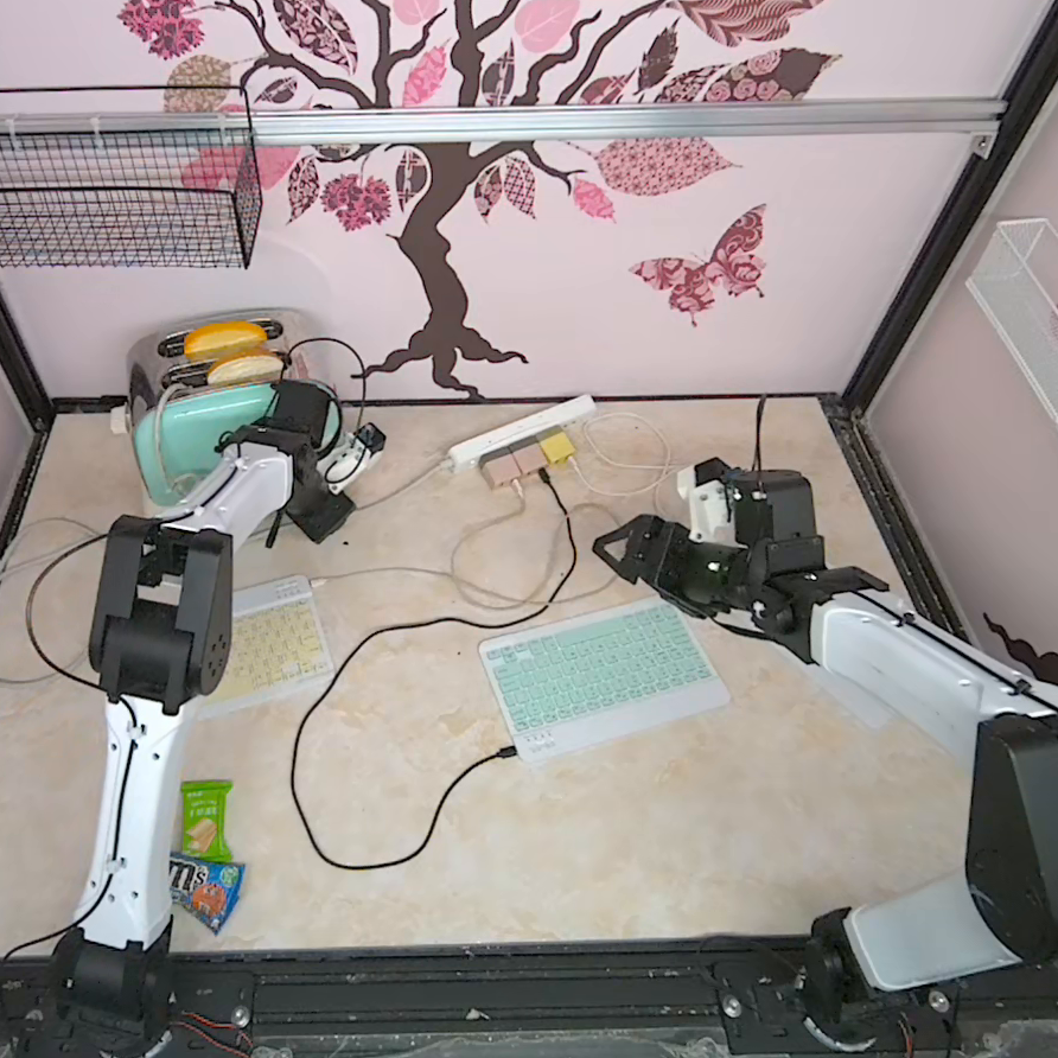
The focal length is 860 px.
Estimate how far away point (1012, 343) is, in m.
0.90
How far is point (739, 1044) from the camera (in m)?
0.73
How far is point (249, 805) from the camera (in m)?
0.88
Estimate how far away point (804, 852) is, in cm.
84.8
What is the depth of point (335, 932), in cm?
80.3
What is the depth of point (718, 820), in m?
0.87
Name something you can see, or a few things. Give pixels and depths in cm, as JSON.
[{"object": "white power strip", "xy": [464, 458], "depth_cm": 113.0}, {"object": "pink charger adapter", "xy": [504, 471], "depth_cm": 113.1}, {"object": "black charging cable", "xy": [555, 495], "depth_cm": 113.0}, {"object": "green wireless keyboard", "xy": [562, 686], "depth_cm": 95.4}, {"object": "black wire basket", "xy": [140, 177], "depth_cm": 95.7}, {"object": "green snack packet", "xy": [206, 809], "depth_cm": 86.0}]
